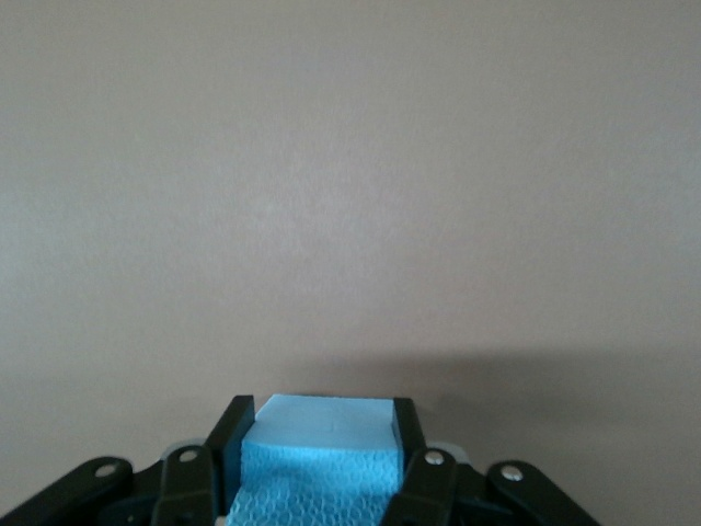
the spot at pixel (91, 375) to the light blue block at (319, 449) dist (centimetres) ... 14.8
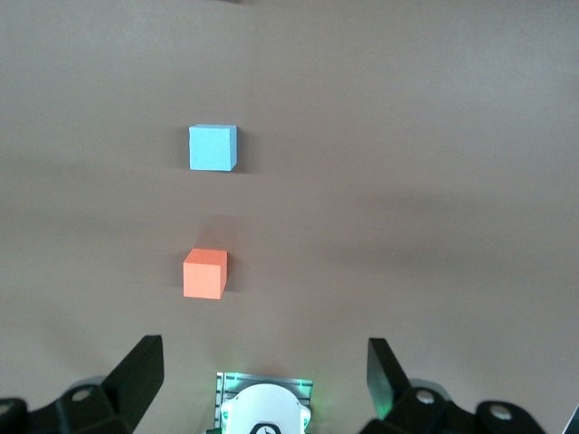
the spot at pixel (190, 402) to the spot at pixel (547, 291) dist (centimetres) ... 73.8
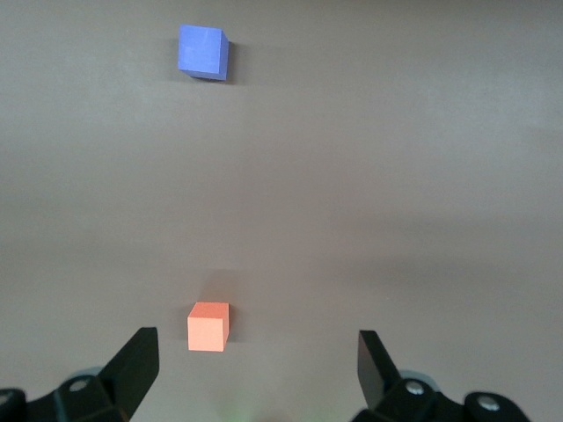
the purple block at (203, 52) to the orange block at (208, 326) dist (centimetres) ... 43.4
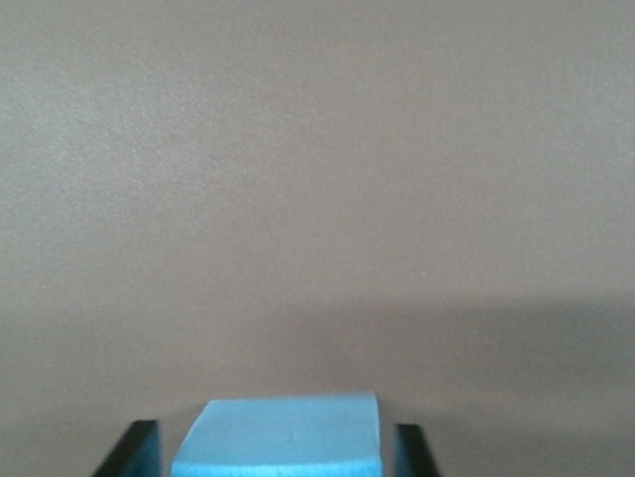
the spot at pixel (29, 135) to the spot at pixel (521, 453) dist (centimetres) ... 20.9
